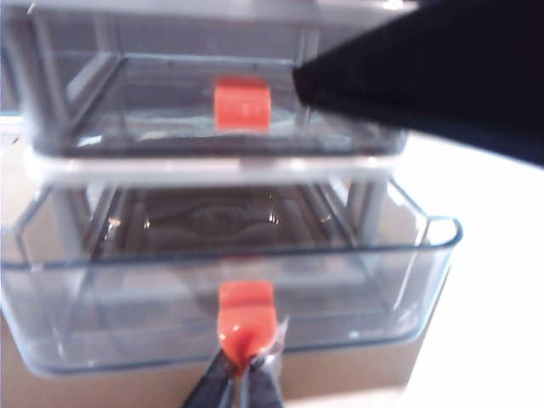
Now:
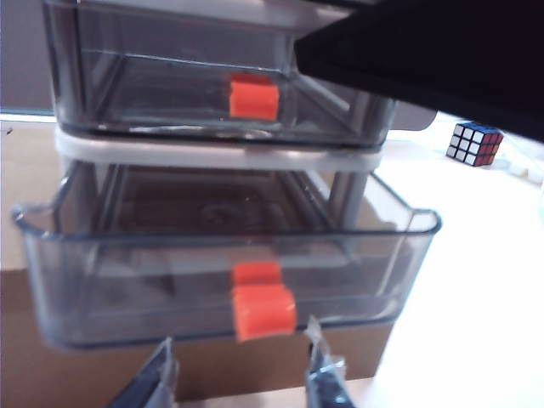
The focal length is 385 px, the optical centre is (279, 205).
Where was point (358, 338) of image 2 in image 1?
[384, 355]
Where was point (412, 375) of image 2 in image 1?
[447, 389]
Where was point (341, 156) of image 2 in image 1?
[353, 163]
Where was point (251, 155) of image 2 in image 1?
[246, 168]
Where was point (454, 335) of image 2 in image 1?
[495, 341]
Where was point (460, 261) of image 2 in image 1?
[502, 254]
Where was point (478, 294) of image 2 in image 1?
[523, 292]
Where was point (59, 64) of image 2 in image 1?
[18, 80]
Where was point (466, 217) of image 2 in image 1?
[508, 202]
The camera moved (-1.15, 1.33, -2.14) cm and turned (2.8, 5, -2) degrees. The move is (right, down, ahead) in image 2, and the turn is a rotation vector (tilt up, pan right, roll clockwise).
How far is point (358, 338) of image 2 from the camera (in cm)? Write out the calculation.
Same point in image 1: (384, 355)
Lens distortion: small
With the camera's turn undone = (384, 355) rotated by (-2.8, -5, 2) degrees = (345, 377)
Shift in y = 377 − 338 = 39 px
Pixels from centre = 377 − 205 = 172 px
Depth = (focal length × move down − pixels from centre × move ahead) / shift = (385 × 1.33 − 172 × (-2.14)) / 39 = (512.05 − (-368.08)) / 39 = 880.13 / 39 = 22.6 cm
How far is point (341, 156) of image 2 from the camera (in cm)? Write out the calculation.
Same point in image 1: (353, 163)
Lens distortion: small
With the camera's turn undone = (353, 163) rotated by (-2.8, -5, 2) degrees = (319, 184)
Shift in y = 184 − 156 = 28 px
Pixels from centre = 184 − 205 = -21 px
Depth = (focal length × move down − pixels from centre × move ahead) / shift = (385 × 1.33 − (-21) × (-2.14)) / 28 = (512.05 − 44.94) / 28 = 467.11 / 28 = 16.7 cm
